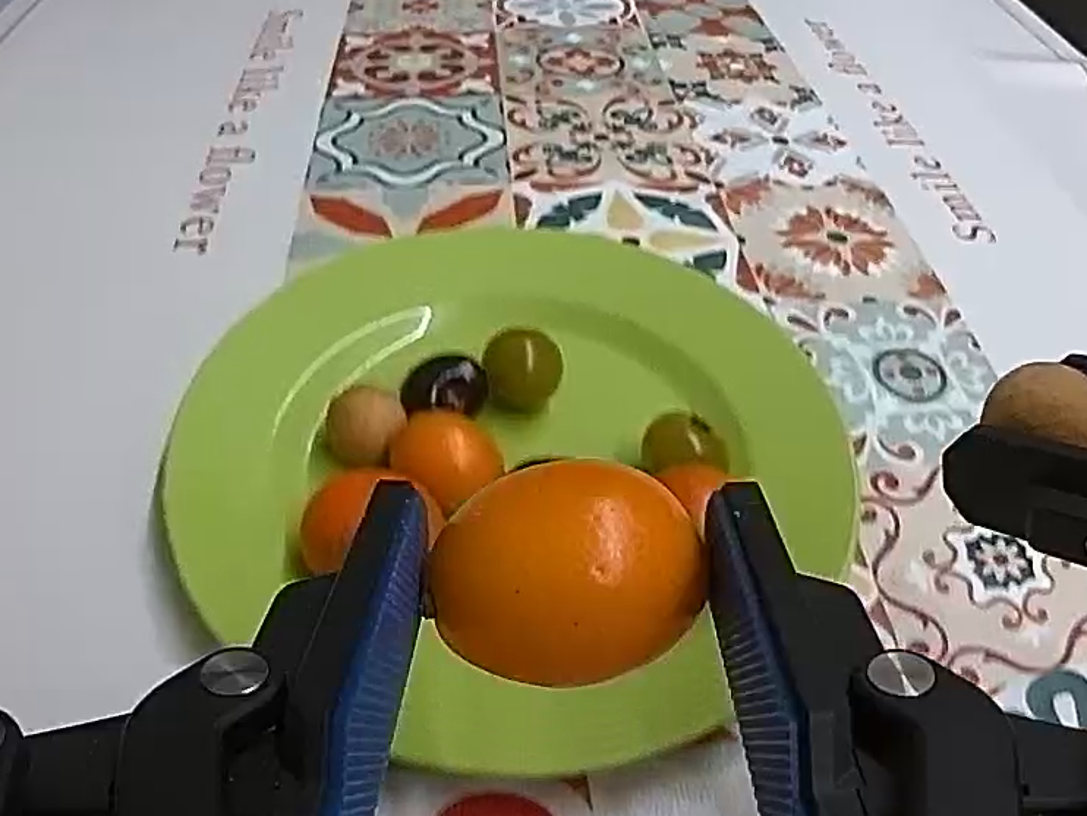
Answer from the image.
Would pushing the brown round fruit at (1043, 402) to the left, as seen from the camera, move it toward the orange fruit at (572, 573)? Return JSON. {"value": "yes"}
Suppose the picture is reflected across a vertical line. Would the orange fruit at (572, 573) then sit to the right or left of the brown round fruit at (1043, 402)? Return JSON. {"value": "right"}
